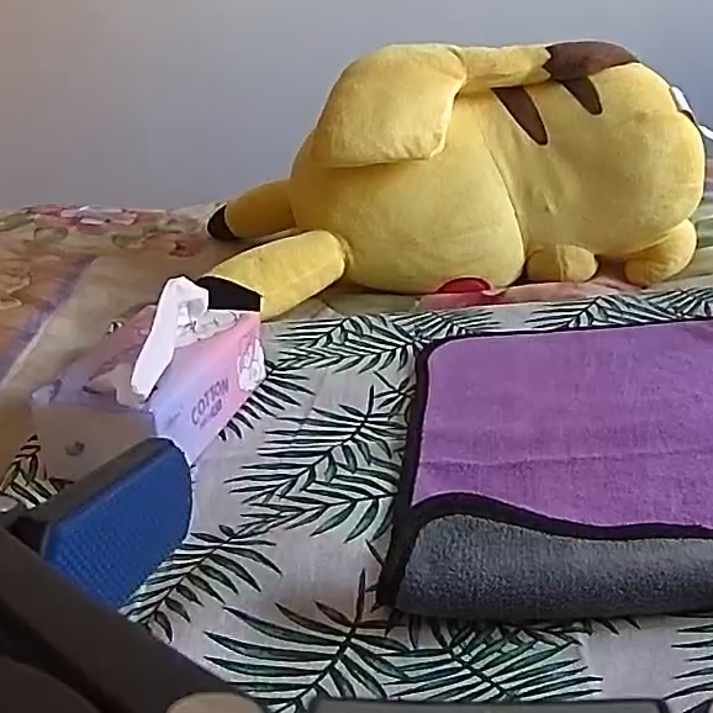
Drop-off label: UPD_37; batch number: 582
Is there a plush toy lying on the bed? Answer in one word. Yes
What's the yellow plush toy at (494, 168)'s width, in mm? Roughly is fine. roughly 211mm
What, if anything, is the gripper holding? The gripper does not appear to be holding anything.
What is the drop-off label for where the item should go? UPD_37
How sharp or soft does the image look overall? The image looks somewhat soft, with fine detail smeared.
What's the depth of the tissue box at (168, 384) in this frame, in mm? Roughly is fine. roughly 490mm
